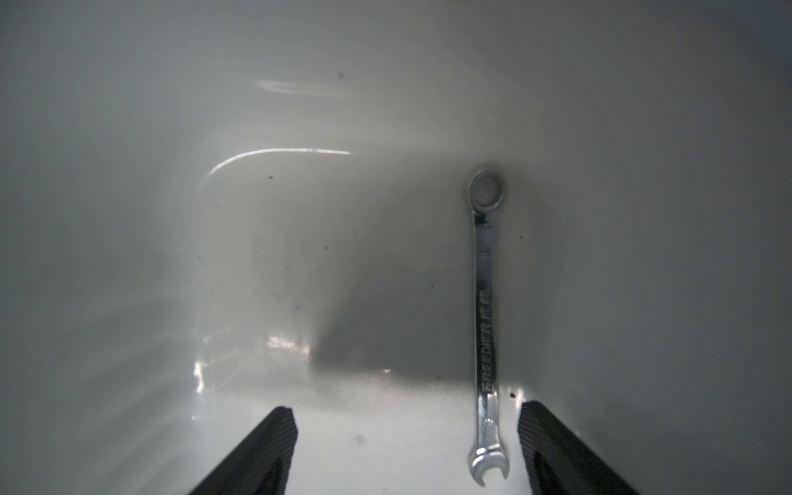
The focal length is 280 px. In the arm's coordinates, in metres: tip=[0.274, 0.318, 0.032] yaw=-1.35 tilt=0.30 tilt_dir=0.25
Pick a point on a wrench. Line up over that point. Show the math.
Wrench: pixel (488, 454)
Going straight down, the gripper lands at: (399, 378)
Error right in the image ≈ 0.039 m
Error up in the image ≈ -0.034 m
Image right, in the arm's axes = (cos(yaw), sin(yaw)) = (cos(-1.35), sin(-1.35)) = (0.219, -0.976)
Image up, in the arm's axes = (-sin(yaw), cos(yaw)) = (0.976, 0.219)
Move = error right × image right + error up × image up = 0.039 × (0.219, -0.976) + (-0.034) × (0.976, 0.219) = (-0.025, -0.046) m
Goal = tip + move = (0.274, 0.318) + (-0.025, -0.046) = (0.249, 0.272) m
Distance to move = √((-0.025)² + (-0.046)²) = 0.052 m
Lined up already (within 0.02 m)? 0.052 ≥ 0.02, so no
